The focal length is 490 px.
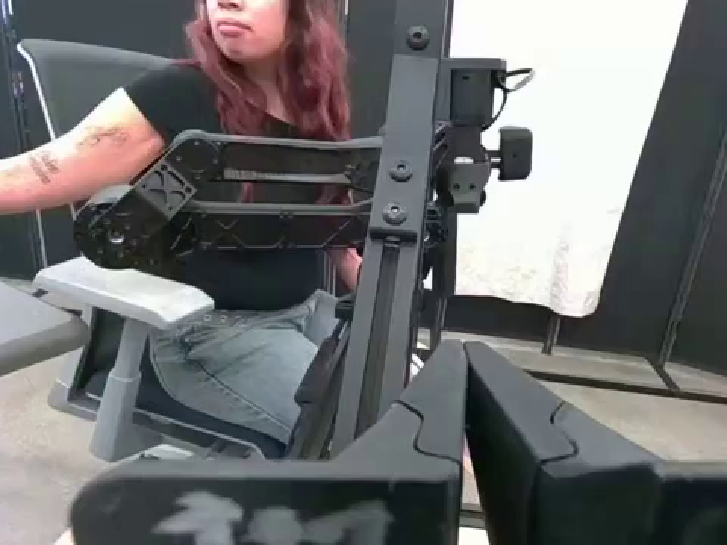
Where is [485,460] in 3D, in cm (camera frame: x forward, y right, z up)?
(8.1, 2.1, -3.2)

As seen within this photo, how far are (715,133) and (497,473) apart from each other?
2177 millimetres

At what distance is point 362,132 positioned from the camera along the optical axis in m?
1.985

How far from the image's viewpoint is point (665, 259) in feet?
6.233

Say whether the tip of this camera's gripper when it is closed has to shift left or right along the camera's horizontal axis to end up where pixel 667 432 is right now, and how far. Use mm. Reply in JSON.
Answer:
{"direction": "right", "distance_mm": 1080}

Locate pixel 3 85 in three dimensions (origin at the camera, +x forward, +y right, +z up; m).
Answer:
(2.100, -1.425, 0.745)

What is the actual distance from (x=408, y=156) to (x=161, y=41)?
211.2 centimetres

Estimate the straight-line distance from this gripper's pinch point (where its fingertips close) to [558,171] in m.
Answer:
1.932

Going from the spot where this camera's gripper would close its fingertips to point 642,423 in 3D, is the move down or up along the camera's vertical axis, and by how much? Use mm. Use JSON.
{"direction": "down", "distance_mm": 540}

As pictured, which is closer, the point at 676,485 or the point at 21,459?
the point at 676,485

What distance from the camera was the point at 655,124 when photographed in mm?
1779

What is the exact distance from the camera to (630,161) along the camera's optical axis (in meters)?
1.759

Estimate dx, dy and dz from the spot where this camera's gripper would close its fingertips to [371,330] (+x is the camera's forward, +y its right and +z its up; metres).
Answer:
(0.060, -0.019, -0.001)

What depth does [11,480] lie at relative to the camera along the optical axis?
1268mm

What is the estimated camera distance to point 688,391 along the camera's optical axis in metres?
1.901

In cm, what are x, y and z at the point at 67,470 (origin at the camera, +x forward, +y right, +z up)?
(130.8, -74.4, -50.0)

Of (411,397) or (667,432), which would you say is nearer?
(411,397)

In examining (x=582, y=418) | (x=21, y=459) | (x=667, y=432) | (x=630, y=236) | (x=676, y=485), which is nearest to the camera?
(x=676, y=485)

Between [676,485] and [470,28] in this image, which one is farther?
[470,28]

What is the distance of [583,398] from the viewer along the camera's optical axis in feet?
6.066

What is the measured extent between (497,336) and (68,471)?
1621 mm

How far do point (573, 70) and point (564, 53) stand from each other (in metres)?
0.069

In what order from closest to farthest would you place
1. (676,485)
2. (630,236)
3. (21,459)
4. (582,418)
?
(676,485), (582,418), (21,459), (630,236)

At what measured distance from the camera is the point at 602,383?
6.407 ft

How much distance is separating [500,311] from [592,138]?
81.4 cm

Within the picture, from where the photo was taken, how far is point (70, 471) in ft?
4.274

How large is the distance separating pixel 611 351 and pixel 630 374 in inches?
4.93
